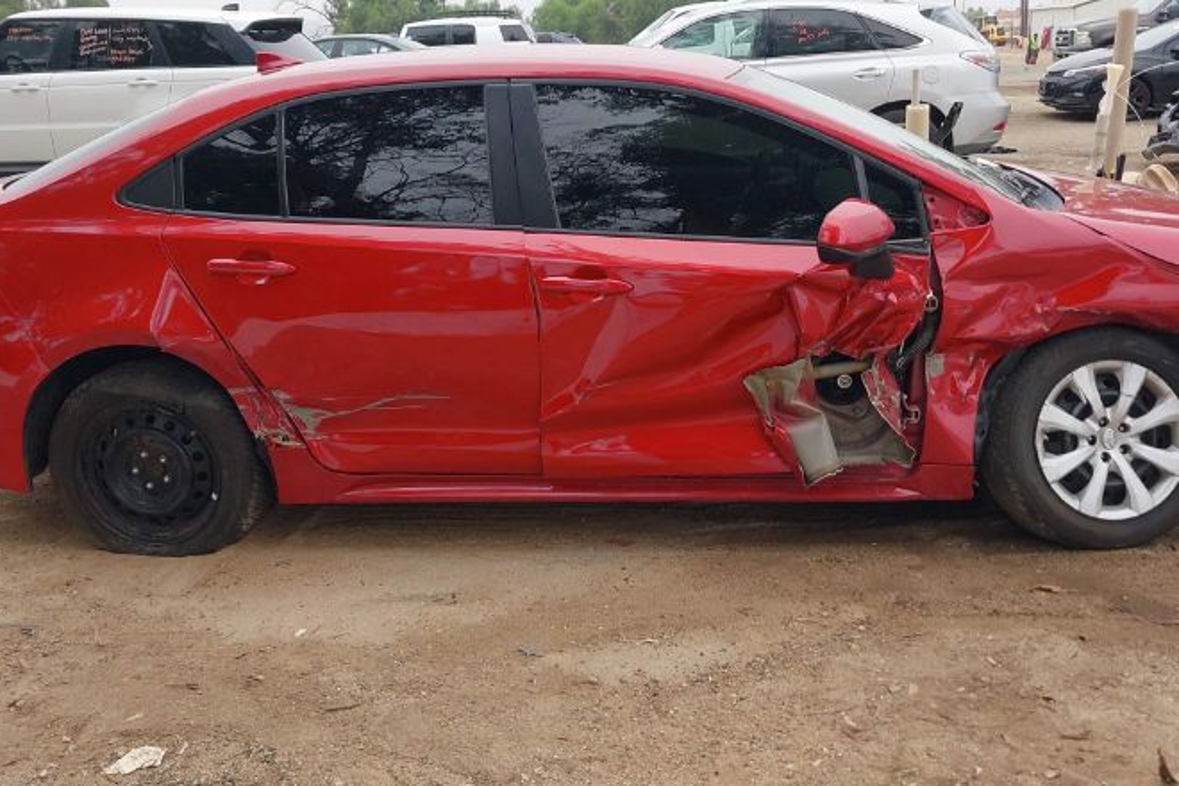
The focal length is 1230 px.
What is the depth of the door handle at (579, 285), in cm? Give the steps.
Edges: (538, 284), (632, 288)
Real size ≈ 27.7 cm
Size in pixels = √((632 − 538)² + (288 − 284)²) = 94 px
Distance = focal length × real size / size in pixels = 1230 × 27.7 / 94 = 362.5 cm
